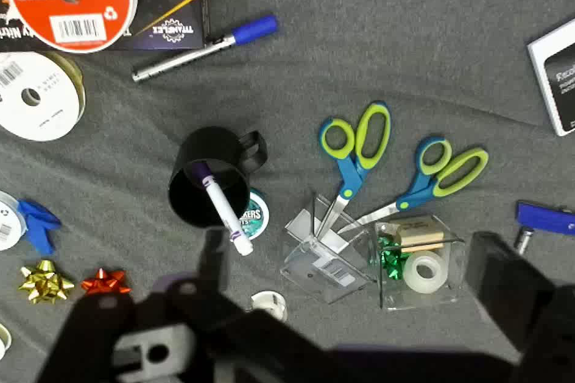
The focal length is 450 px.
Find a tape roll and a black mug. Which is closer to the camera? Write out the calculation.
Tape roll: at (425, 286), depth ≈ 57.1 cm
Black mug: at (233, 155), depth ≈ 48.4 cm
Compare the depths: 48.4 < 57.1
Closer: black mug
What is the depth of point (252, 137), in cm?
51.7
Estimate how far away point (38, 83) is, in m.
0.482
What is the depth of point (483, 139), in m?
0.536
